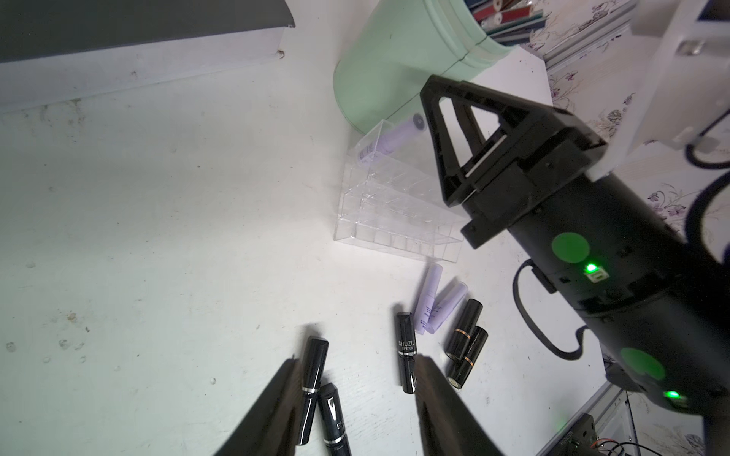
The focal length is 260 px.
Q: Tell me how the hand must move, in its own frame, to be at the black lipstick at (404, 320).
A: Right: 48 millimetres; down: 125 millimetres; forward: 142 millimetres.
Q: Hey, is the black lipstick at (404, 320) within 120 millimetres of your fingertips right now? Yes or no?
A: No.
